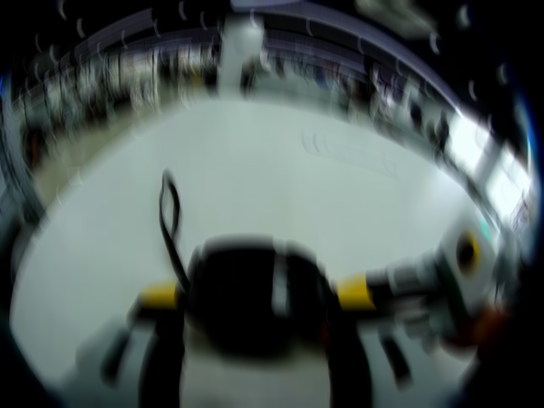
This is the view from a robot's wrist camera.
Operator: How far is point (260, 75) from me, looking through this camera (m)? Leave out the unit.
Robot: 0.832
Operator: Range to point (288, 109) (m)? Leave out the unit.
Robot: 0.667
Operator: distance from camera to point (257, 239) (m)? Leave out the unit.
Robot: 0.186
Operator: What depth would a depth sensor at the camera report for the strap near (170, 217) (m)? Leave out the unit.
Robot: 0.187
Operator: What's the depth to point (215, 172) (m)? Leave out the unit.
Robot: 0.259
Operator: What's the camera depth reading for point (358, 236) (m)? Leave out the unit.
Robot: 0.209
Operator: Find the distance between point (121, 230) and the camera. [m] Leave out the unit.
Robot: 0.158
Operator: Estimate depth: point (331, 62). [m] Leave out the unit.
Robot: 4.387
